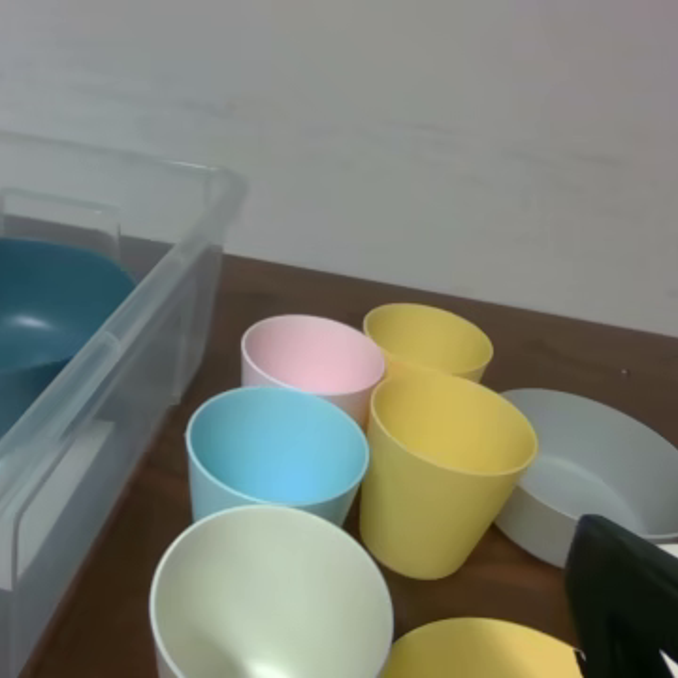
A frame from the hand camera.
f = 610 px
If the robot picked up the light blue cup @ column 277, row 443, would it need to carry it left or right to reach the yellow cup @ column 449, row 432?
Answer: right
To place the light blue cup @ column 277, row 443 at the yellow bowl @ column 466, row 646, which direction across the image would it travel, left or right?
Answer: right
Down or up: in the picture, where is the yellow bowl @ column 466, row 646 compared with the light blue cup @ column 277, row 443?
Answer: down
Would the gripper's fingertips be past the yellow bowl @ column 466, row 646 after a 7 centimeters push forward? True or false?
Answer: false
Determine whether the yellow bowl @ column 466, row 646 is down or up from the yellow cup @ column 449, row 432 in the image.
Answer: down
